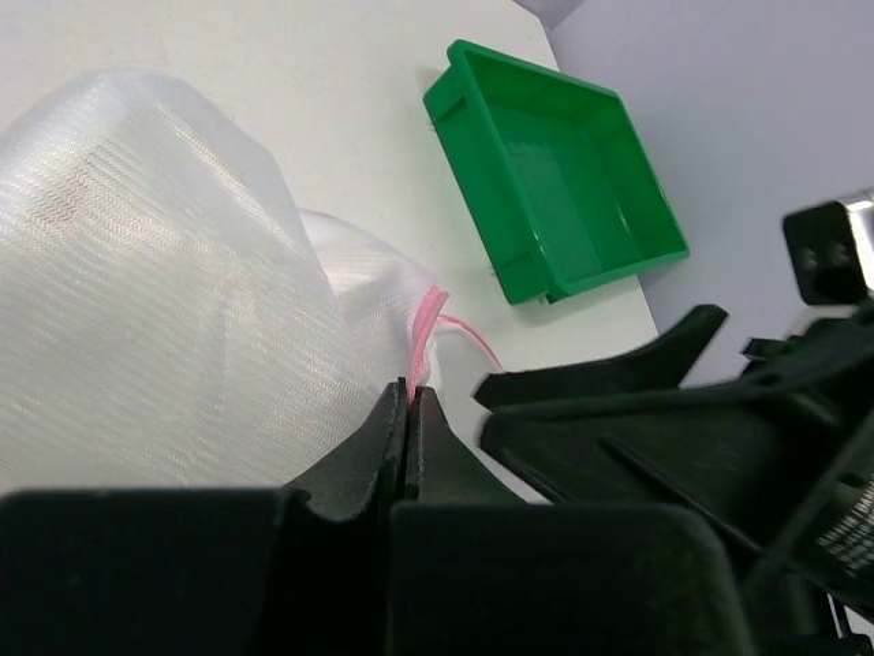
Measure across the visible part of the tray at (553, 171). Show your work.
Physical span: about 24.1 cm
Edge pixels: (505, 55), (602, 284)
Span in pixels = sqrt((602 - 505)^2 + (284 - 55)^2) = 249 px
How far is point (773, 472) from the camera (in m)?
0.14
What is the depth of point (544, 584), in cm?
3.0
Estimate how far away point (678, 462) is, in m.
0.15
